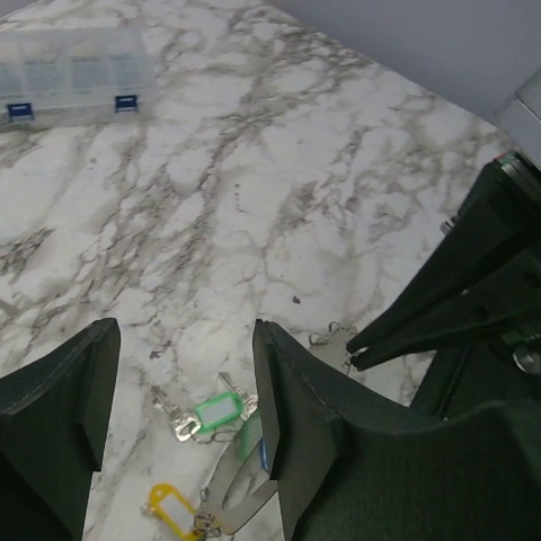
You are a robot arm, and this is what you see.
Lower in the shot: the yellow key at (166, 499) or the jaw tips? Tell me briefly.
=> The yellow key at (166, 499) is lower in the shot.
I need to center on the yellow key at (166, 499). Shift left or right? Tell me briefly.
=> Confirmed: left.
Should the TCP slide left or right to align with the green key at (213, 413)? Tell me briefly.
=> Right, no doubt.
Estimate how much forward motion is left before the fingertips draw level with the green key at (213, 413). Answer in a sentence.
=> It's 71 millimeters.
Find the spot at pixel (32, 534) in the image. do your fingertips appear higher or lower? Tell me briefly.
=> In the image, the fingertips appear higher than the spot at pixel (32, 534).
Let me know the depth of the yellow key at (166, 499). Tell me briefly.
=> 338 millimeters.
